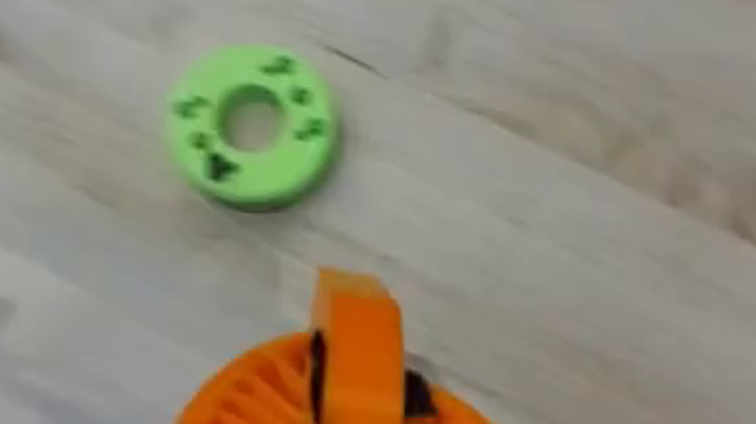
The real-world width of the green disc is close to 9 cm.
